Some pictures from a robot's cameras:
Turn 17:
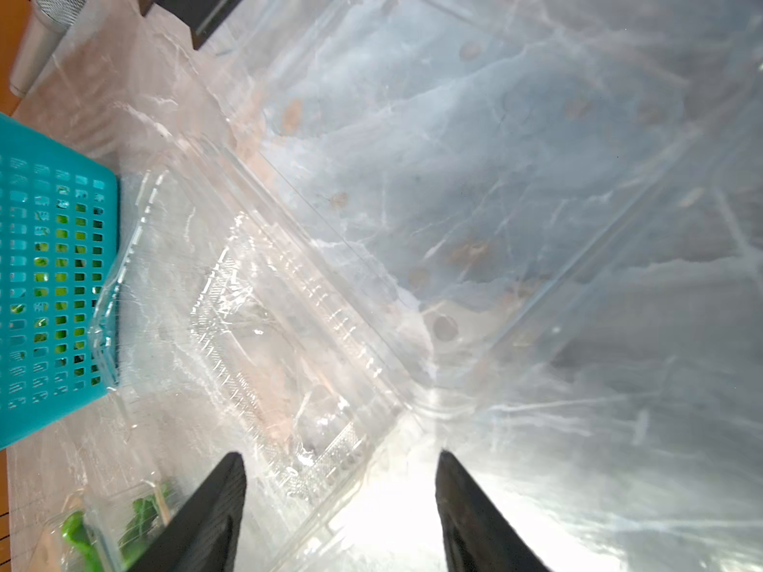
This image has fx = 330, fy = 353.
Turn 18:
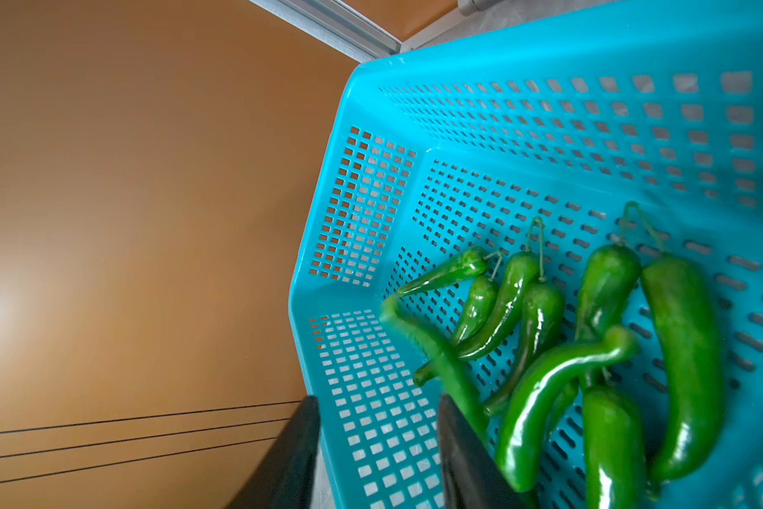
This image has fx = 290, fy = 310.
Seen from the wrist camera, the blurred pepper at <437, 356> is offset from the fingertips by 45 mm right.
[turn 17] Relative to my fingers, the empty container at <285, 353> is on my left.
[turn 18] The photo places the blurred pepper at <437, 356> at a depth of 216 mm.
